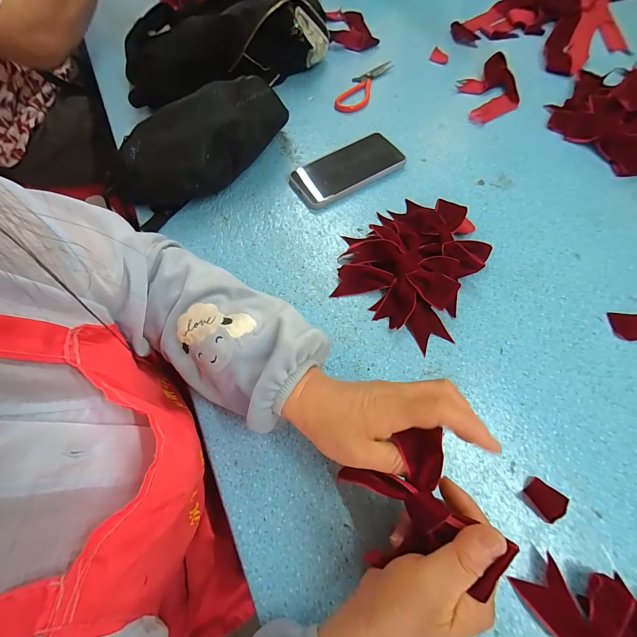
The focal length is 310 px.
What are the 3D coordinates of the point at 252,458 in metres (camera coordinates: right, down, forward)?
(-0.064, 0.136, 0.300)

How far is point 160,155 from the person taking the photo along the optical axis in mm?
378

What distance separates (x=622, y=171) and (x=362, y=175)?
0.376 meters

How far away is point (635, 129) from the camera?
422mm

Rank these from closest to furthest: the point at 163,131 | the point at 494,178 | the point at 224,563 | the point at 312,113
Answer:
the point at 224,563
the point at 163,131
the point at 494,178
the point at 312,113

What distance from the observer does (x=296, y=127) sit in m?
0.505

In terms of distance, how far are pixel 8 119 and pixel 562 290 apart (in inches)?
40.46

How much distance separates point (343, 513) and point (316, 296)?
0.739ft

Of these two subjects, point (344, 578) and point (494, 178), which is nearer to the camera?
point (344, 578)

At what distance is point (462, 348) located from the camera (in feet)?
1.131

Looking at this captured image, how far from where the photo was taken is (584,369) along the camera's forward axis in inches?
13.09

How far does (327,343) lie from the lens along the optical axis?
29.4 cm

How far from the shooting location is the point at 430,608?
0.182m

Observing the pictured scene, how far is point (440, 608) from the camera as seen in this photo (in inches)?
7.15

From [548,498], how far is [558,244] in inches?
11.89

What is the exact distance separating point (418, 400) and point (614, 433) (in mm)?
244

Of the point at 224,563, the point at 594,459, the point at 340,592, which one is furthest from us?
the point at 224,563

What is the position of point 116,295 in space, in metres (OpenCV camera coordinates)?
(-0.173, -0.020, 0.263)

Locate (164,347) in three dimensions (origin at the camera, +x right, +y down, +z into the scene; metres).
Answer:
(-0.138, 0.026, 0.277)

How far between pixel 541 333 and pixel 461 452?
0.555ft

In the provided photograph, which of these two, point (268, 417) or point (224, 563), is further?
point (224, 563)

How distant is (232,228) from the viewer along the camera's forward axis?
0.419 meters

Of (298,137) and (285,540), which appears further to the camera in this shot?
(298,137)
